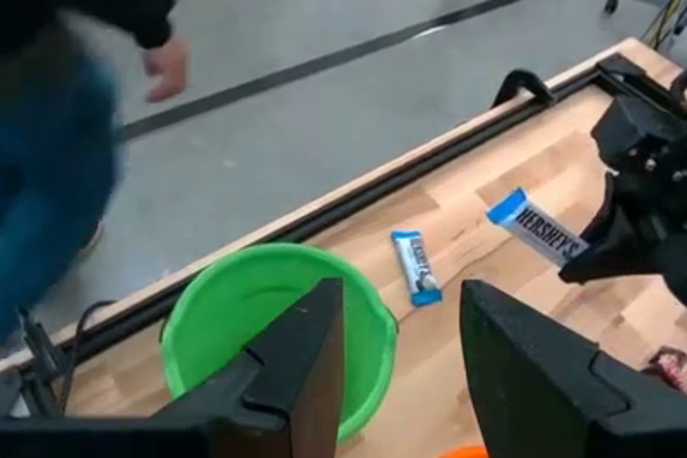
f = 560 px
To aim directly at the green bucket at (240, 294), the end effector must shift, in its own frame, down.
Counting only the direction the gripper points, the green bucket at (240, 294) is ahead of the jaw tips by 31.8 centimeters.
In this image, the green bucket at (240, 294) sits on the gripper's left.
